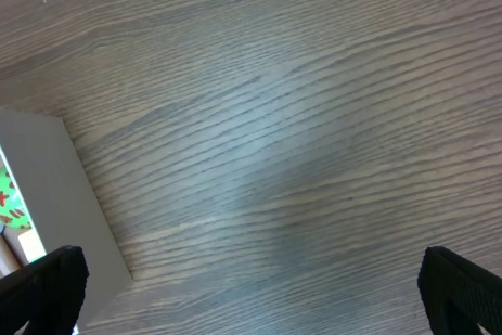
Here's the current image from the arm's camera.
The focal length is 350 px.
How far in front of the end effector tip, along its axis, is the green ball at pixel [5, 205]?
0.174 metres
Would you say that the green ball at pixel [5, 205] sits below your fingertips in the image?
No
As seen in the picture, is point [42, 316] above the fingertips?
No
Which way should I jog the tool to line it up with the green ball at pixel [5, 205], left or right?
Left
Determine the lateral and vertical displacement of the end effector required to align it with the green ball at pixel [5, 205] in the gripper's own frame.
0.208 metres left and 0.105 metres down
